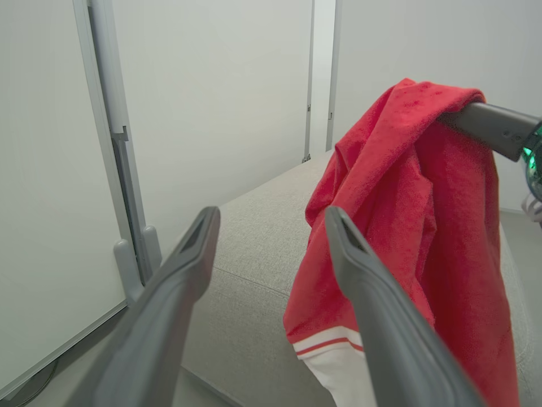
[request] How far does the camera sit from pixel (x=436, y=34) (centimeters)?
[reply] 95.5
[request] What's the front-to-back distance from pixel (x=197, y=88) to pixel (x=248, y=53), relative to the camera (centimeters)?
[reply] 15.2
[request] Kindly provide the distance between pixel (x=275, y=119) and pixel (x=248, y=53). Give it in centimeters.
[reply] 30.9
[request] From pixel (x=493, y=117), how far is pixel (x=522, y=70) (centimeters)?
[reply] 108.4
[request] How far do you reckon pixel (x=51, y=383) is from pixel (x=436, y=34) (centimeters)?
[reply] 152.7
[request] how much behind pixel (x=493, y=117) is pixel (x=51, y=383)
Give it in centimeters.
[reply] 45.7
